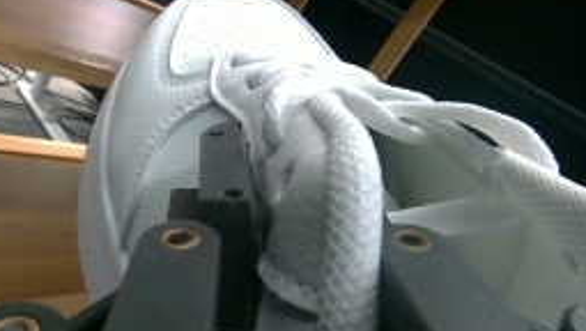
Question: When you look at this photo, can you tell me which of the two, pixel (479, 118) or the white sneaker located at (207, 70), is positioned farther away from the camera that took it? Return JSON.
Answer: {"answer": "white sneaker located at (207, 70)"}

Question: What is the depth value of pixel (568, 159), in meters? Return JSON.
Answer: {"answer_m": 1.183}

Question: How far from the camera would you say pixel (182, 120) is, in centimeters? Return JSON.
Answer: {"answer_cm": 14.1}

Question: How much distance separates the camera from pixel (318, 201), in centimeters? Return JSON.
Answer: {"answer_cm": 8.7}

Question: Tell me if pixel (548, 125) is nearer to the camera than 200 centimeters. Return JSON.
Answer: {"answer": true}

